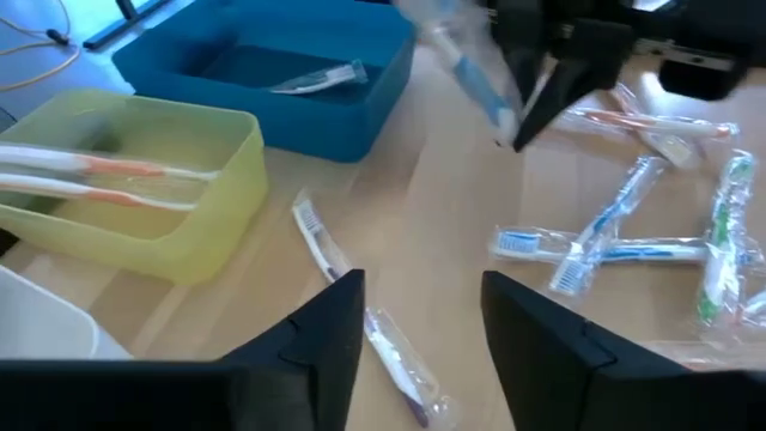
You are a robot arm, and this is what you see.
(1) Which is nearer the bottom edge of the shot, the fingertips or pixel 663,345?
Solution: pixel 663,345
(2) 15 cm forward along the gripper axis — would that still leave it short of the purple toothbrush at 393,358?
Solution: no
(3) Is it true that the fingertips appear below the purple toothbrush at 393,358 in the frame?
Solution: no
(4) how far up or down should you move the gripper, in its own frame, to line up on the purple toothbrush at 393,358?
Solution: down by 10.3 cm
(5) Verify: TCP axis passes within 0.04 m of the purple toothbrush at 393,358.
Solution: no
